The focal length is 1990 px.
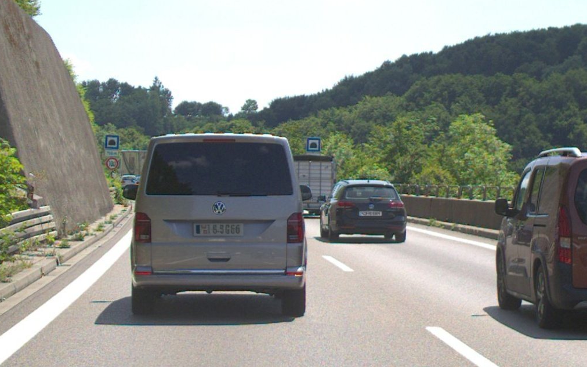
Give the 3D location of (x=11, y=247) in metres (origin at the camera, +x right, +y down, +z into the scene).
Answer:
(-3.84, 0.87, 27.09)

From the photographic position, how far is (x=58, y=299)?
78.1 ft

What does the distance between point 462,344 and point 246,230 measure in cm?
284

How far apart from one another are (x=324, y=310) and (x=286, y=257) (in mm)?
2343

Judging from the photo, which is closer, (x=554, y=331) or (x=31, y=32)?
(x=554, y=331)

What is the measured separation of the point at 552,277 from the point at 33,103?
2348 cm

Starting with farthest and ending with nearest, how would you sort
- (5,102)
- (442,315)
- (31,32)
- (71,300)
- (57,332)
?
(31,32), (5,102), (71,300), (442,315), (57,332)

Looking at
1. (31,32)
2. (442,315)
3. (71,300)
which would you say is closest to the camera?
(442,315)

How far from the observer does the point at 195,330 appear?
63.6 feet

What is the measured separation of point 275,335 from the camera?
18.7 metres

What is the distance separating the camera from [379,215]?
148 ft

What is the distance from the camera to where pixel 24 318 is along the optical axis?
20656 millimetres

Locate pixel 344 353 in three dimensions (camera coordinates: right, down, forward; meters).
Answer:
(0.44, 1.45, 16.98)

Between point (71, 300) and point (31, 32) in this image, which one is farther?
point (31, 32)

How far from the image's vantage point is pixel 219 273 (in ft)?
65.4

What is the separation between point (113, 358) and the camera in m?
16.4

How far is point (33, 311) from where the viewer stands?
70.9 ft

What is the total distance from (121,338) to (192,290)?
1706mm

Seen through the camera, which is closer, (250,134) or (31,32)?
(250,134)

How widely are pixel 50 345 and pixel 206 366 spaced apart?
1.95 meters

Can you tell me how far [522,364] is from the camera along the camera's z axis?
644 inches

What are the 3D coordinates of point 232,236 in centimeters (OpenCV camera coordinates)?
(-60, 52, 1976)

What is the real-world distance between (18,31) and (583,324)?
83.7ft
